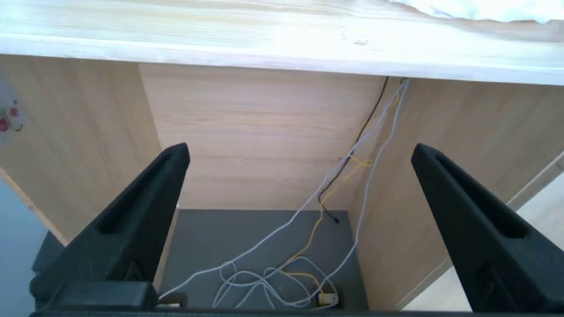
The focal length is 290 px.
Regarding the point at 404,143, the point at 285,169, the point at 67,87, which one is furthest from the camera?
the point at 285,169

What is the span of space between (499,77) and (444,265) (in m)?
0.54

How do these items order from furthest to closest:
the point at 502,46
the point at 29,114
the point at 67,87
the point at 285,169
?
1. the point at 285,169
2. the point at 67,87
3. the point at 29,114
4. the point at 502,46

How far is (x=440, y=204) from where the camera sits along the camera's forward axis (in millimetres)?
119

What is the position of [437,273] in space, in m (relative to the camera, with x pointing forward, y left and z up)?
(0.713, -0.371, -0.263)

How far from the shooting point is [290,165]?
111.8 centimetres

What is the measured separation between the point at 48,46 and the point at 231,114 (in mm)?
694

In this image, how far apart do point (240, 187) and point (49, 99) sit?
0.78 metres

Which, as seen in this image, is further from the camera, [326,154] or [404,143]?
[326,154]

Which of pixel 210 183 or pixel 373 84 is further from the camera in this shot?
pixel 210 183

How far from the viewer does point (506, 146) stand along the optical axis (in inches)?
21.06

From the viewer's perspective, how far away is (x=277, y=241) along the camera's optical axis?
120.7 centimetres

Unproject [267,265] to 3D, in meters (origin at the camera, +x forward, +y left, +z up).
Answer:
(1.142, 0.052, -0.391)

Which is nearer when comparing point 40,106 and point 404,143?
point 40,106

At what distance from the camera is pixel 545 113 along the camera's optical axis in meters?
0.47

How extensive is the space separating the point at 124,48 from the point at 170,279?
100.8cm

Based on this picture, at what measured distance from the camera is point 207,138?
3.303 ft

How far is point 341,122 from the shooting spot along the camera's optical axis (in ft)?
3.21

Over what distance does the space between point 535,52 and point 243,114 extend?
2.412 feet

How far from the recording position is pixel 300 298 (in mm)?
1075

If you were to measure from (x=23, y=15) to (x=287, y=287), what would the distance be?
3.423ft

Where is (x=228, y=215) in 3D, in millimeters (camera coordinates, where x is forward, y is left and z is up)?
(1272, 222, -223)

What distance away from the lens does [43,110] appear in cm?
46.0
